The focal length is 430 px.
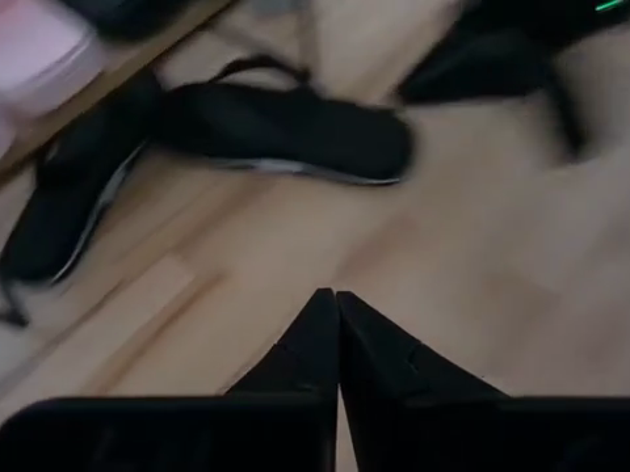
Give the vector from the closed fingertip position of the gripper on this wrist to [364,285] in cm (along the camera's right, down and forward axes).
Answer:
(3.5, 2.1, 24.6)

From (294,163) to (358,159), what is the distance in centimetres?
6.3

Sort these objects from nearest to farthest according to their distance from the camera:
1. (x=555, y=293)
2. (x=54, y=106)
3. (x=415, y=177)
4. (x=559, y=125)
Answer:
1. (x=559, y=125)
2. (x=54, y=106)
3. (x=555, y=293)
4. (x=415, y=177)

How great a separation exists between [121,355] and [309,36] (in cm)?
41.7

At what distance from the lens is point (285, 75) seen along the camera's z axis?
1.615 ft

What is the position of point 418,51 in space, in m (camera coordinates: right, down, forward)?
(0.114, -0.205, 0.477)

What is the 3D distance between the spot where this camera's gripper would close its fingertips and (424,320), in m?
0.243

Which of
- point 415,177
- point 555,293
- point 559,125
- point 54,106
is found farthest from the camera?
point 415,177

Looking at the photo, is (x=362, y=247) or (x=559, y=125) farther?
(x=362, y=247)

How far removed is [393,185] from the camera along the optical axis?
398 millimetres

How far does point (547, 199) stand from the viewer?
36.7 cm

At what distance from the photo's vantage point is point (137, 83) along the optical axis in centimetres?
48.8

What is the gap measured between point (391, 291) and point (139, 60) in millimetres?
272

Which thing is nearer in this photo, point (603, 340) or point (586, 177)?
point (603, 340)

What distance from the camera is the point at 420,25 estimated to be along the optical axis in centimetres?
49.6

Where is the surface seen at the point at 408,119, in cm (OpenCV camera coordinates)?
(9.4, -11.7, 43.2)

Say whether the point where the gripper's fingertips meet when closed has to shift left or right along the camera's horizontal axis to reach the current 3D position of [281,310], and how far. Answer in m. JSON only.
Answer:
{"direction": "left", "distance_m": 0.034}

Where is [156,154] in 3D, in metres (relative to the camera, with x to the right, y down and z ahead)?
(-0.177, -0.091, 0.466)

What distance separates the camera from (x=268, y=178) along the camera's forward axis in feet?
1.393

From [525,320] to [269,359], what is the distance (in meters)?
0.306

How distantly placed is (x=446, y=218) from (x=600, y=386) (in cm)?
16.3

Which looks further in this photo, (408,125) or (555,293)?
(408,125)

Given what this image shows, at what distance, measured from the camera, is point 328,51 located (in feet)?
1.645

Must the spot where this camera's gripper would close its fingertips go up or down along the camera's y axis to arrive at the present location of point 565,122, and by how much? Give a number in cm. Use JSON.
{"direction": "up", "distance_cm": 7.9}

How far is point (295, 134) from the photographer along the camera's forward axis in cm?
42.2

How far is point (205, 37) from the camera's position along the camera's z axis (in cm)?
55.4

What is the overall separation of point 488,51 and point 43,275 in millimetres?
415
